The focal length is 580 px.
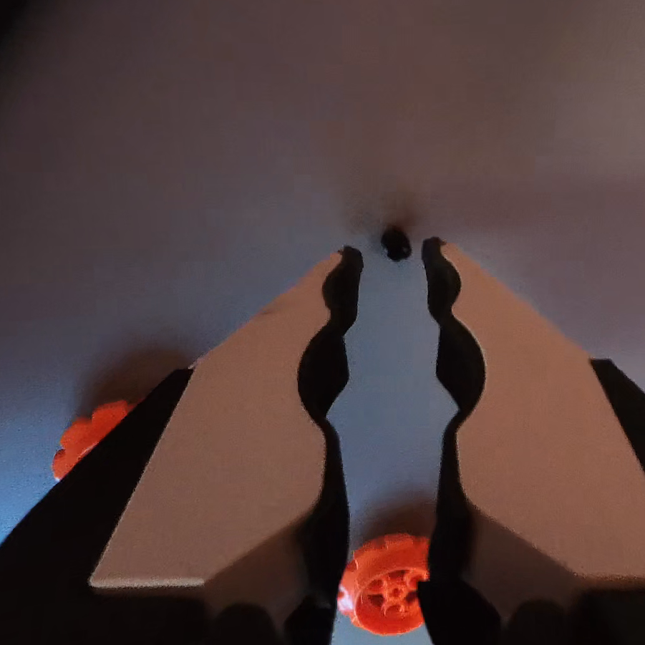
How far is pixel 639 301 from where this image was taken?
17.3 centimetres

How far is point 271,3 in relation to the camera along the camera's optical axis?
13.5 cm

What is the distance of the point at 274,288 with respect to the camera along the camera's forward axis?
163 mm

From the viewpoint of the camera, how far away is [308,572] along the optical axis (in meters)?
0.07

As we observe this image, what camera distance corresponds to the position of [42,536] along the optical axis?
0.246 feet

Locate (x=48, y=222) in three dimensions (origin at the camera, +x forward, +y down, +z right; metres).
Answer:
(0.152, -0.025, -0.066)

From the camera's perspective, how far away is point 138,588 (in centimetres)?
6.8

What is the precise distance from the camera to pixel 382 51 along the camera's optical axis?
0.458ft

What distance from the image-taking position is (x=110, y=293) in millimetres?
161

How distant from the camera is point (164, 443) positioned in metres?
0.09
